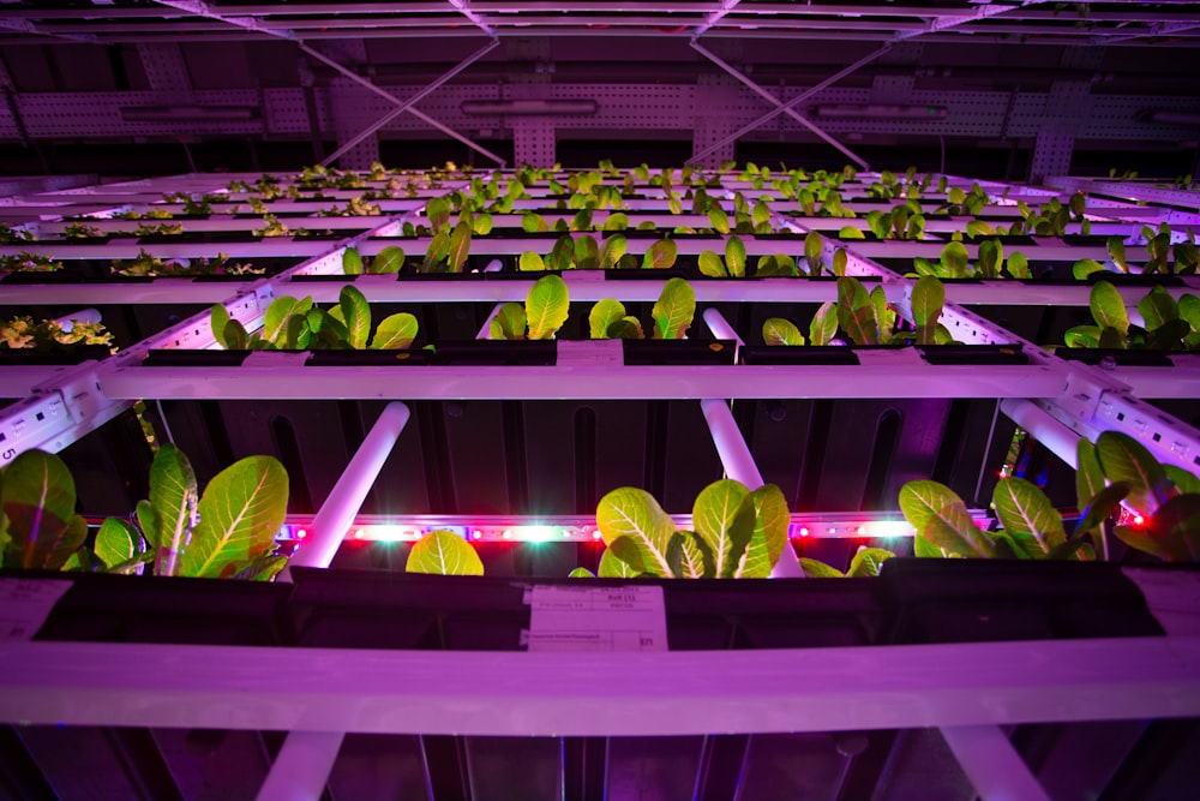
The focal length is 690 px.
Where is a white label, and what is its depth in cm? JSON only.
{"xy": [598, 619], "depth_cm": 44.2}
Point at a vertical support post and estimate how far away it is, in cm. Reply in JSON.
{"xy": [743, 468], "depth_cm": 63.1}
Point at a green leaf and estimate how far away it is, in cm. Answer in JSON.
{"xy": [169, 507], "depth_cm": 55.4}
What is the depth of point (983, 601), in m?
0.446
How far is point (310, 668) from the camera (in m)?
0.402
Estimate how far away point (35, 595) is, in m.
0.442
